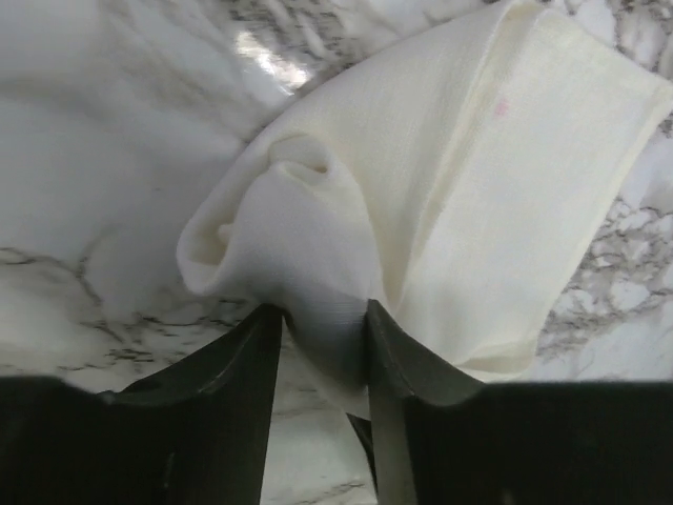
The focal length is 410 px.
Distance (the surface at column 29, row 150, the surface at column 117, row 52) (millimetres)	32
nearer of the surface at column 618, row 150 and the surface at column 605, row 289	surface at column 618, row 150
distance between the surface at column 455, row 259 and the surface at column 146, row 80 (millimetres)	145
far object the surface at column 455, row 259 vs the surface at column 29, row 150	surface at column 455, row 259
line length the surface at column 605, row 289 to the surface at column 618, row 150 (millimetres)	123
farther item, the surface at column 146, row 80 vs the surface at column 536, row 234	surface at column 536, row 234
the surface at column 117, row 52 depth (millimetres)	98
